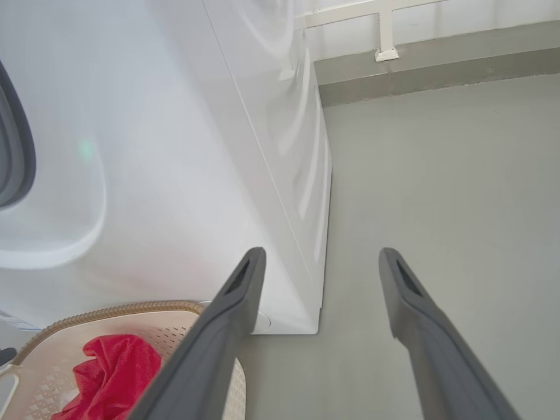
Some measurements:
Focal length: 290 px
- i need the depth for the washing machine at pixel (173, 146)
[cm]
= 20.8
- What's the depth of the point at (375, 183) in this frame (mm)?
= 646
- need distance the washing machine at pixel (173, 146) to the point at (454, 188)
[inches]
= 22.2
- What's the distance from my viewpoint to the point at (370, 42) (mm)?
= 1037
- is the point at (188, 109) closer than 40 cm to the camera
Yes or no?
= Yes
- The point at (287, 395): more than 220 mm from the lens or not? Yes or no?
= Yes
